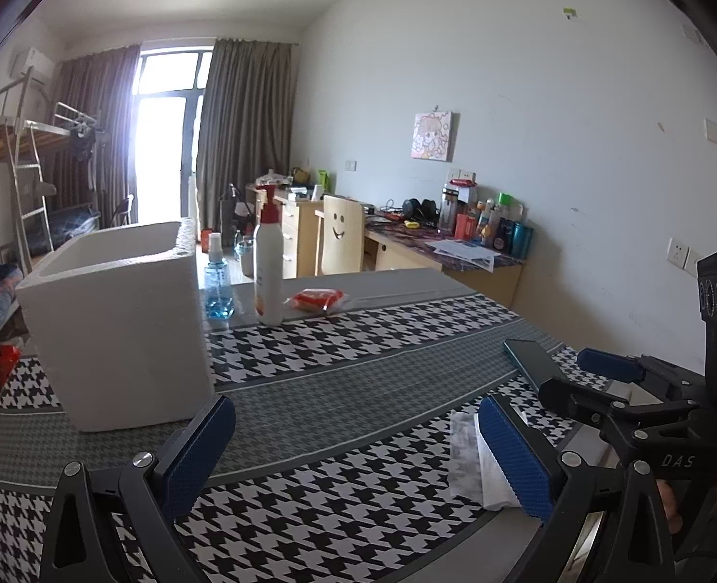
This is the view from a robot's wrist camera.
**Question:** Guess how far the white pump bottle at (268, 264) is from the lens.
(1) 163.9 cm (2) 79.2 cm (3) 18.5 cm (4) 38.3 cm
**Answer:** (4)

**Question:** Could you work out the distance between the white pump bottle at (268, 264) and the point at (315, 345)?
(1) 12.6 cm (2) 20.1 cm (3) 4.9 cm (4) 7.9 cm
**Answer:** (1)

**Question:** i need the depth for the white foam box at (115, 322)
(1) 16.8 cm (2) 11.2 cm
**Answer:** (1)

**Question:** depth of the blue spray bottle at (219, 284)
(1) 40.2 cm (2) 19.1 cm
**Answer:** (1)

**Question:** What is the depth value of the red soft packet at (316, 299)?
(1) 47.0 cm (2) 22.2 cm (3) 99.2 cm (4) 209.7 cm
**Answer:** (1)

